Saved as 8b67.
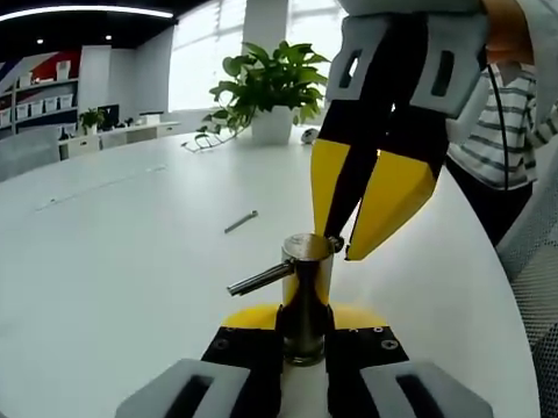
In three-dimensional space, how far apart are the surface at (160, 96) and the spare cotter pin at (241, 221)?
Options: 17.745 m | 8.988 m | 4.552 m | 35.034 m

4.552 m

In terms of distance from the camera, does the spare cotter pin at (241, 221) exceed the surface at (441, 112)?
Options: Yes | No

Yes

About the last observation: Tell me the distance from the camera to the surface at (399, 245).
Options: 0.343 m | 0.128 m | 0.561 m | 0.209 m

0.209 m

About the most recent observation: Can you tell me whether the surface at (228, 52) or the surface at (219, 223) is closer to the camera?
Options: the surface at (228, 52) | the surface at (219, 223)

the surface at (219, 223)

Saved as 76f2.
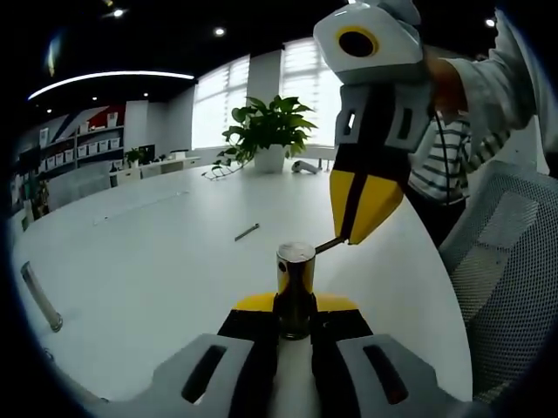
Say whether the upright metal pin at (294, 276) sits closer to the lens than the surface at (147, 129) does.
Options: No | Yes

Yes

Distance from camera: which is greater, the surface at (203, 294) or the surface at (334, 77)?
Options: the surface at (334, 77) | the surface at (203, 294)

the surface at (334, 77)

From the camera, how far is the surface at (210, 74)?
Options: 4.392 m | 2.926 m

2.926 m

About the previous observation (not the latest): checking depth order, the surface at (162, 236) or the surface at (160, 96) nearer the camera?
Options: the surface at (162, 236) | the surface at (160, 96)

the surface at (162, 236)

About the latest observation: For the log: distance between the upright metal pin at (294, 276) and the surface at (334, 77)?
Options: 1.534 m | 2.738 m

2.738 m

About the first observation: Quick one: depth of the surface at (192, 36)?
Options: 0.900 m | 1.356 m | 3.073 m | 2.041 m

3.073 m

